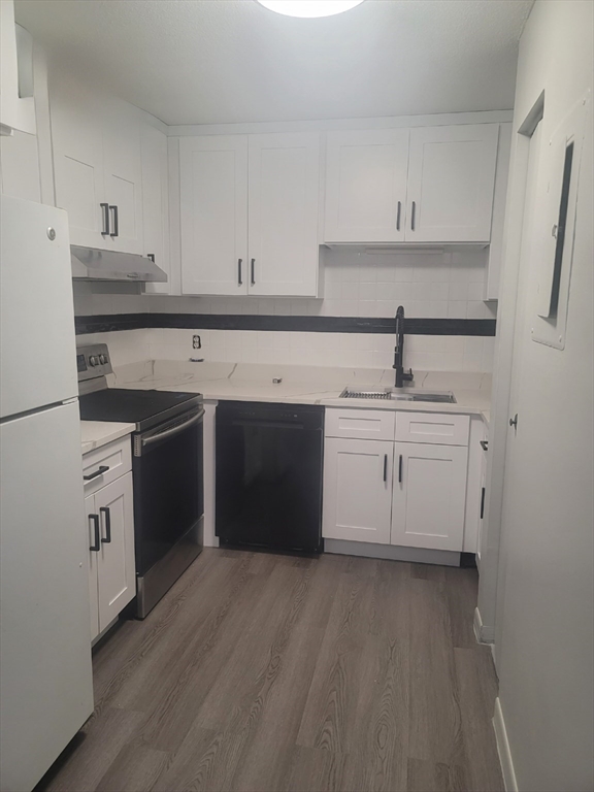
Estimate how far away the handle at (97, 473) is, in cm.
217.6
